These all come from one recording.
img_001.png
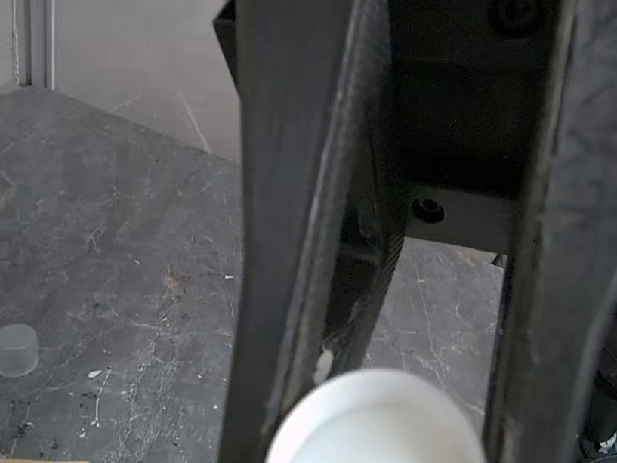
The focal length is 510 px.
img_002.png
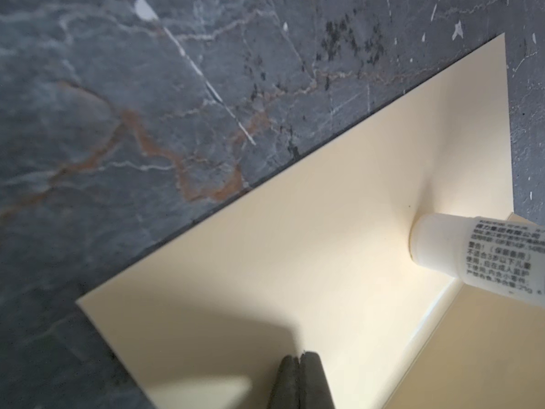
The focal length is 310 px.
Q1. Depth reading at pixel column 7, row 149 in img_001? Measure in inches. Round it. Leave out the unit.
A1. 24

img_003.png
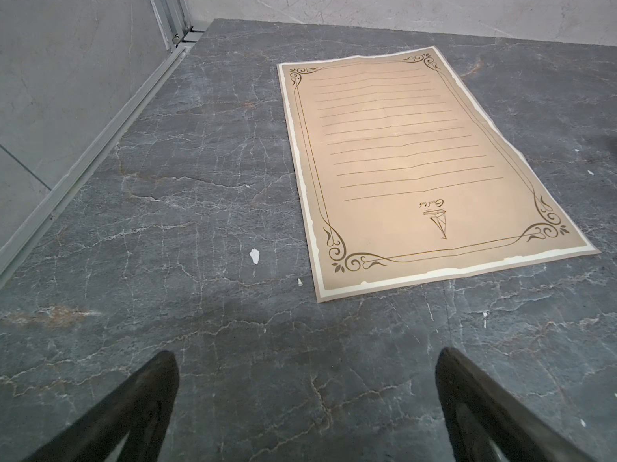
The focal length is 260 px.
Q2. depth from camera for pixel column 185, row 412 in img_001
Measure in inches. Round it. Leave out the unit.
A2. 15

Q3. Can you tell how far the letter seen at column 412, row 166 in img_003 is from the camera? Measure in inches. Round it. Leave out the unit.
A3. 8

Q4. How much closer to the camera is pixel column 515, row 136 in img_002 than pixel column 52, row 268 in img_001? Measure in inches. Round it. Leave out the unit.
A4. 12

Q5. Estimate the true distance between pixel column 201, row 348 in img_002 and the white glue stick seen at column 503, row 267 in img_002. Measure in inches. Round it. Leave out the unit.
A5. 4

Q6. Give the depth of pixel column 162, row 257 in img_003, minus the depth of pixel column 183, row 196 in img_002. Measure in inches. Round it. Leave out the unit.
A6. 4

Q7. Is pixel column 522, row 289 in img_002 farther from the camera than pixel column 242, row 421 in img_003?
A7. Nope.

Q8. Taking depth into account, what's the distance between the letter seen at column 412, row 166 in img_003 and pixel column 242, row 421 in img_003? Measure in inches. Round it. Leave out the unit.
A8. 8

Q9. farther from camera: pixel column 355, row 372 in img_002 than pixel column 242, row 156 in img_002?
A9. Yep.

